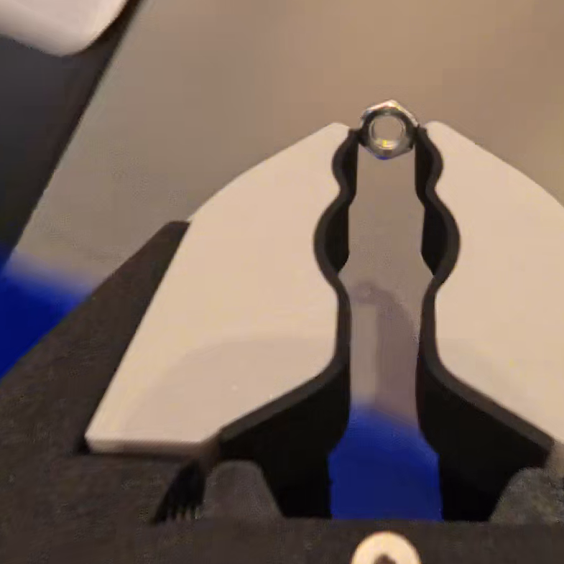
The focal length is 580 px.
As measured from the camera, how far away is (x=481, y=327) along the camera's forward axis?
0.076 metres

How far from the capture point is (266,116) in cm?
35.0

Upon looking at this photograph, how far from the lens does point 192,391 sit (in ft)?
0.247

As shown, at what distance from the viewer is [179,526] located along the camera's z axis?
6.0 cm

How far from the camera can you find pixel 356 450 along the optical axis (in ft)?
1.050

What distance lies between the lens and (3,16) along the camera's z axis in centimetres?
42.1

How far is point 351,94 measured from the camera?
331mm

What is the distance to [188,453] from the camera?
70 mm

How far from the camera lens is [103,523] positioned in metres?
0.066
